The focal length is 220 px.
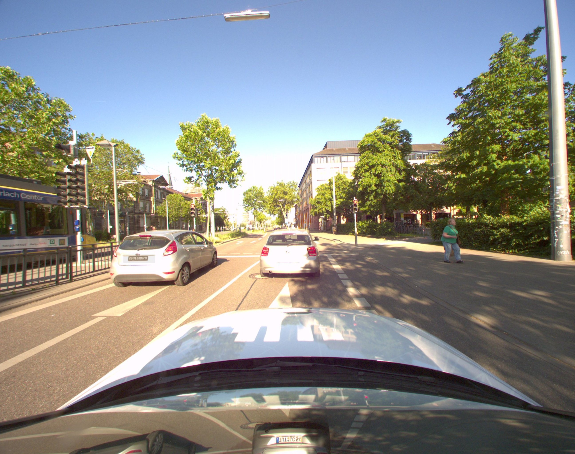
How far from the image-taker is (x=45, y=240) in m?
8.60

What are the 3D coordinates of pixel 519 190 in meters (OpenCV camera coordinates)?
(9.89, -1.50, 9.33)

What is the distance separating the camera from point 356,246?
49.1 ft

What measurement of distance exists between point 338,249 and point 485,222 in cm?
719

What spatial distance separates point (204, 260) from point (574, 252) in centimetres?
1255

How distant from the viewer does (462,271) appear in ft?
20.6

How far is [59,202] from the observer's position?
9.28 m

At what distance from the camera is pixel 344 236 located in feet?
86.3

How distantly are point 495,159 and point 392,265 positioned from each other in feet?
27.1

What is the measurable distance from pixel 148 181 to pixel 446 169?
248ft

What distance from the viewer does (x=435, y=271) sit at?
253 inches

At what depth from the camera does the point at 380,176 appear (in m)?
22.0

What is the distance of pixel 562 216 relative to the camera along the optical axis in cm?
703

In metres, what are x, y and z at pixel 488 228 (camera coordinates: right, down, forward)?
(9.18, 0.15, 10.04)

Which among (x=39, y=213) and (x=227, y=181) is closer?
(x=39, y=213)

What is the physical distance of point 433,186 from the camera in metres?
30.1

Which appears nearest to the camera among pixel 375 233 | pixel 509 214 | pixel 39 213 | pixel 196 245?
pixel 196 245

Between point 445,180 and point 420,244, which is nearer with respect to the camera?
point 445,180

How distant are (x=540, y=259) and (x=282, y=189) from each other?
73.9 m

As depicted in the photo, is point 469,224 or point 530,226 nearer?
point 530,226

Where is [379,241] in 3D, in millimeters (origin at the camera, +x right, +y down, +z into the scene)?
(7110, 1238, 17449)

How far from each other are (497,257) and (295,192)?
69.0 meters

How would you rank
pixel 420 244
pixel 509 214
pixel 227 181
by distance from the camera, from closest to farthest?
pixel 509 214 < pixel 420 244 < pixel 227 181
